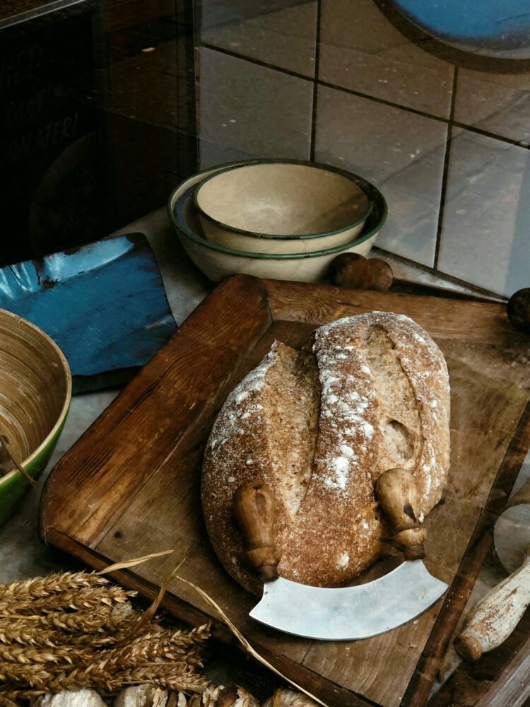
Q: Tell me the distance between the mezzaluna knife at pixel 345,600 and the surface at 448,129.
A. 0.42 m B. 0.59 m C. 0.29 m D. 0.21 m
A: B. 0.59 m
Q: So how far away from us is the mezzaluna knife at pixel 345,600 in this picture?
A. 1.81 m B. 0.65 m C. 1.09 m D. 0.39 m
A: C. 1.09 m
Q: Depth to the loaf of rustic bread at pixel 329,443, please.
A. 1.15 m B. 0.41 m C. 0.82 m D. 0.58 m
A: A. 1.15 m
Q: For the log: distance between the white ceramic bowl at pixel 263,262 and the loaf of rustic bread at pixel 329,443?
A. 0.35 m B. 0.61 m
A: A. 0.35 m
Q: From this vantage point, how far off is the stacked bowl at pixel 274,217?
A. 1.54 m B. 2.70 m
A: A. 1.54 m
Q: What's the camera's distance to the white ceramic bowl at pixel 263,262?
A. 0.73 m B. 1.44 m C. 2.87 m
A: B. 1.44 m
